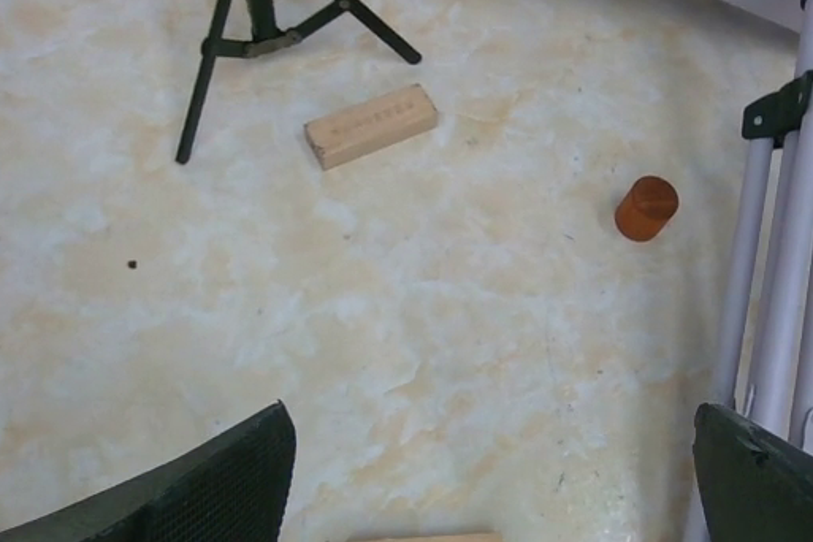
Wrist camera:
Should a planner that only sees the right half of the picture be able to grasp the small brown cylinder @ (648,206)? yes
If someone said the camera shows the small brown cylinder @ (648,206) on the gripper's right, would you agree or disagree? agree
